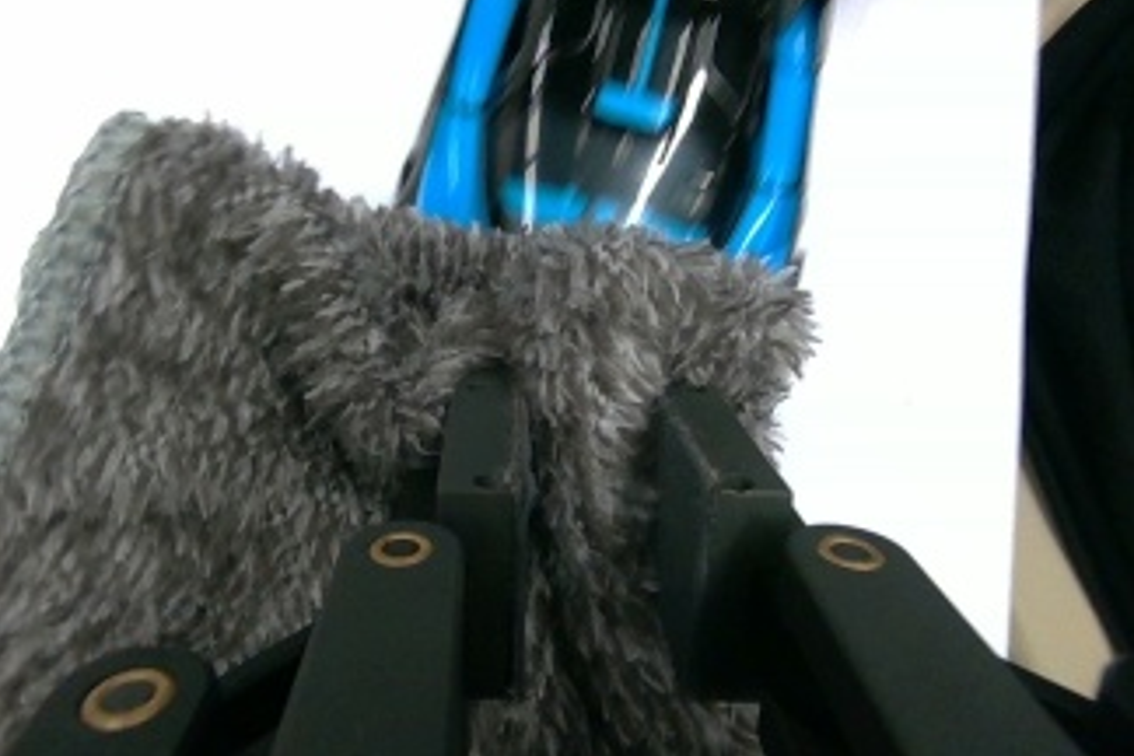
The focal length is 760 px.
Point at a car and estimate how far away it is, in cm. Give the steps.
Position in the image: (621, 103)
Endpoints: (449, 63), (809, 114)
Size in the image = sqrt((809 - 449)**2 + (114 - 63)**2) = 364 px
Actual size ~ 6.4 cm
Distance = focal length * actual size / size in the image = 760 * 6.4 / 364 = 13.4 cm
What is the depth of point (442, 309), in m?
0.100
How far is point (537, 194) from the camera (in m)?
0.134
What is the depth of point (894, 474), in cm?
14.0
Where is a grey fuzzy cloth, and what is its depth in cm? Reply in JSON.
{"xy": [117, 505], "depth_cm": 9.0}
